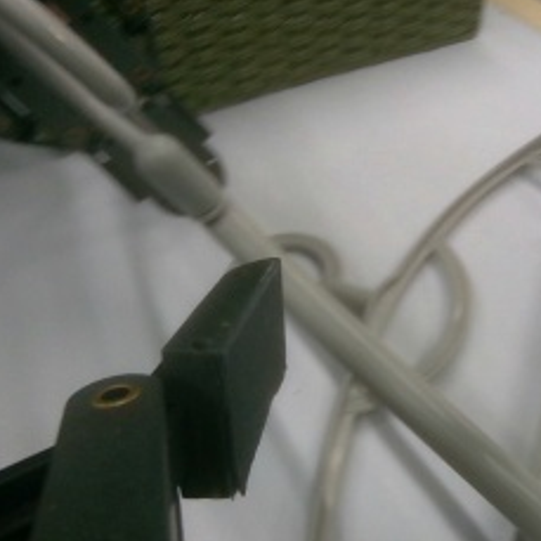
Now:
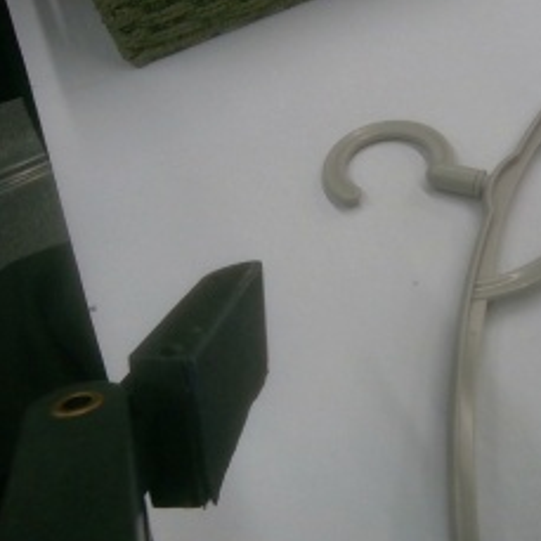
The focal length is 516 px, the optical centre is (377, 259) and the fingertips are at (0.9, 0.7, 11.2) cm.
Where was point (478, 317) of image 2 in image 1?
[346, 429]
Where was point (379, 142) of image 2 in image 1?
[282, 252]
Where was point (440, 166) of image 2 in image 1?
[331, 281]
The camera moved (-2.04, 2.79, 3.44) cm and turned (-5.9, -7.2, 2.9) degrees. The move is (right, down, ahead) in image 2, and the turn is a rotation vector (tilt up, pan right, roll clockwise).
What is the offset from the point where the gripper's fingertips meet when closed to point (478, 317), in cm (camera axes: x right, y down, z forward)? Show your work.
Match in image 1: (346, 429)
Lens distortion: small
Corrected for the turn = (346, 429) rotated by (5.9, 7.2, -2.9) degrees = (418, 372)
Disparity in x = 418 - 478 = -60 px
Pixels from centre = 418 - 377 = 41 px
Depth = (focal length * move right - pixels from centre * move ahead) / disparity = (516 * (-2.04) - 41 * 3.44) / (-60) = (-1052.64 - 141.04) / (-60) = -1193.68 / (-60) = 19.9 cm
Right of the camera = (x - centre x) * depth / focal length = (478 - 377) * 19.9 / 516 = 3.9 cm
Down from the camera = (y - centre y) * depth / focal length = (317 - 259) * 19.9 / 516 = 2.2 cm
From the fingertips = (right, down, depth) - fingertips = (3.9, 2.2, 19.9) - (0.9, 0.7, 11.2) = (3.0, 1.5, 8.7) cm
Between the fingers? no
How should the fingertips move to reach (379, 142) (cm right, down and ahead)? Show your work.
Match in image 1: (282, 252)
Lens distortion: small
Corrected for the turn = (282, 252) rotated by (5.9, 7.2, -2.9) degrees = (346, 202)
Disparity in y = 202 - 142 = 60 px
Pixels from centre = 202 - 259 = -57 px
Depth = (focal length * move down - pixels from centre * move ahead) / disparity = (516 * 2.79 - (-57) * 3.44) / 60 = (1439.64 - (-196.08)) / 60 = 1635.72 / 60 = 27.3 cm
Right of the camera = (x - centre x) * depth / focal length = (379 - 377) * 27.3 / 516 = 0.1 cm
Down from the camera = (y - centre y) * depth / focal length = (142 - 259) * 27.3 / 516 = -6.2 cm
From the fingertips = (right, down, depth) - fingertips = (0.1, -6.2, 27.3) - (0.9, 0.7, 11.2) = (-0.8, -6.9, 16.1) cm
Between the fingers? no
